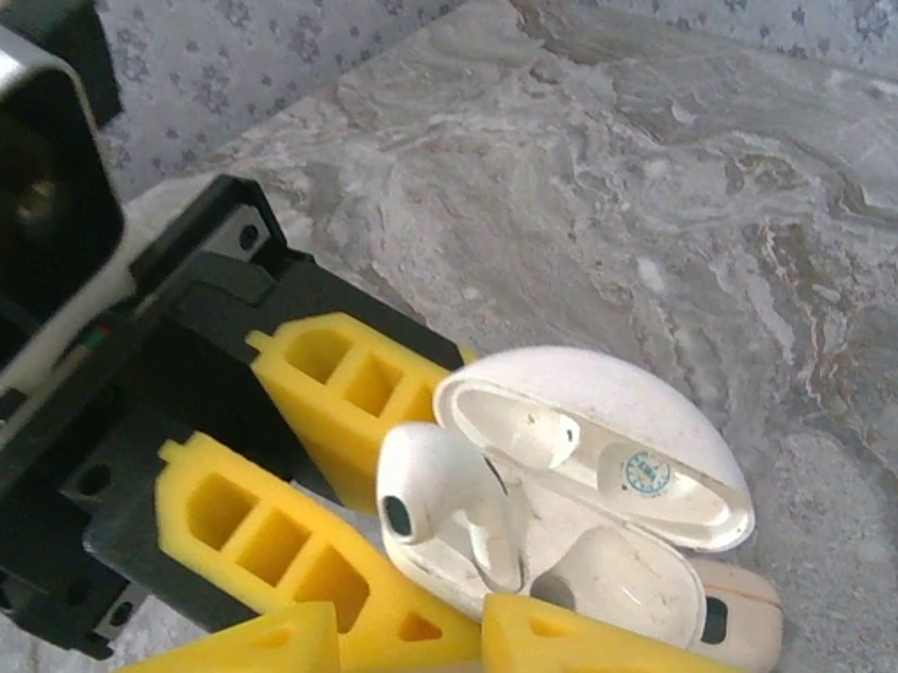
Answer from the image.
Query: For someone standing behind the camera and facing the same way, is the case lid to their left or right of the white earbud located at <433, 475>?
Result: right
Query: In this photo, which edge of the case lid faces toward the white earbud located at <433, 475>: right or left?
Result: left
